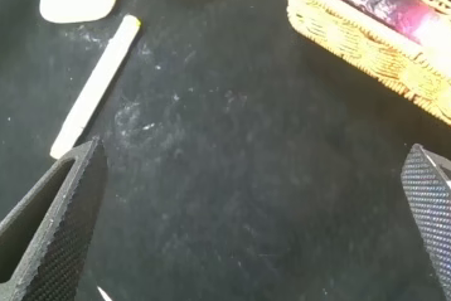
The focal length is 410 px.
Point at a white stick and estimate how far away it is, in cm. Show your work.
Pixel: (114, 57)
Edge pixels: (55, 158), (134, 18)
Span in the image = √((134 − 55)² + (158 − 18)²) = 161 px
Real span ≈ 15.6 cm
Depth = focal length × real span ÷ span in the image = 410 × 15.6 ÷ 161 = 39.7 cm
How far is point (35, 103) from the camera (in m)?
0.425
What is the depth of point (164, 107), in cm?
36.7
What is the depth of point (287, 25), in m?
0.342
